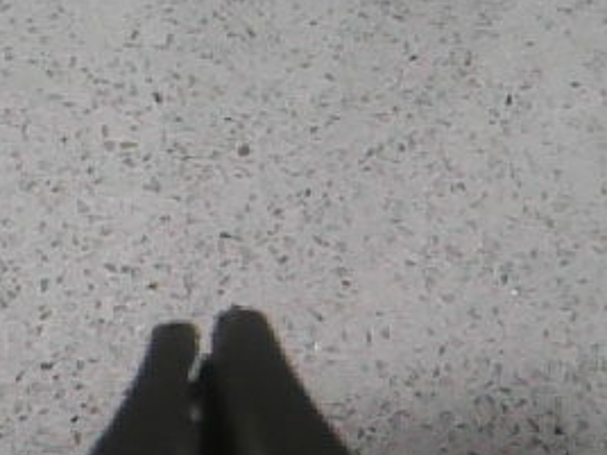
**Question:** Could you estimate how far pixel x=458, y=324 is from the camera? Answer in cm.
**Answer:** 27.6

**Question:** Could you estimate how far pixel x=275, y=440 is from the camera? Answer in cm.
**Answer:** 9.0

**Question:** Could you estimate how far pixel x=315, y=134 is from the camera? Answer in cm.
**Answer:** 29.3

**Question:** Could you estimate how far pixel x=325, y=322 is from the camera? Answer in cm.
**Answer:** 27.1

